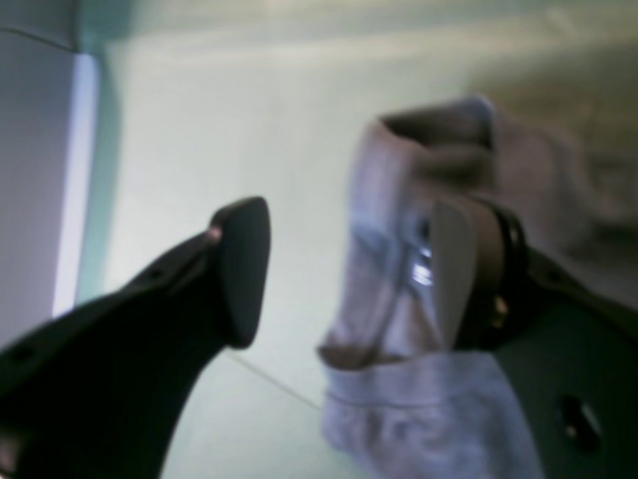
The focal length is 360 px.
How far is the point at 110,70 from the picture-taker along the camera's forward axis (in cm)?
38.3

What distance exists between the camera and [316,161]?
22.5cm

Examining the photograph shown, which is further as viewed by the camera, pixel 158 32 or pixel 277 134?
pixel 158 32

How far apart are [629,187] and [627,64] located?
49mm

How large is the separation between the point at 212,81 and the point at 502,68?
218mm

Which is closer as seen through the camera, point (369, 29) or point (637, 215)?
point (637, 215)

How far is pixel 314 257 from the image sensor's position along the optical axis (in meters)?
0.229

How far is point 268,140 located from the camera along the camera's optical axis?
0.252 m

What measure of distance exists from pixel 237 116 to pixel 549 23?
202mm

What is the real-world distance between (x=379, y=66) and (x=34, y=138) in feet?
1.213

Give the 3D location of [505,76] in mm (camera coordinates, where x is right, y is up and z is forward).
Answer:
(84, 73, 155)

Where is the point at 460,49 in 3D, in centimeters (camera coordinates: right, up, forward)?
(6.8, 9.1, 16.7)

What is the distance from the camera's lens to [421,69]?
0.180 metres

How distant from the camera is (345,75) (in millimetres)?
209

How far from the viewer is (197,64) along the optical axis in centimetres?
30.3

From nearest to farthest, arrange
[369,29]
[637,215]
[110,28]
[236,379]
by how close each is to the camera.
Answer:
[637,215], [369,29], [236,379], [110,28]

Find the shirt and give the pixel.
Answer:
[386,266]

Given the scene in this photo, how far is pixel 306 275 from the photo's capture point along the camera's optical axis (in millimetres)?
233
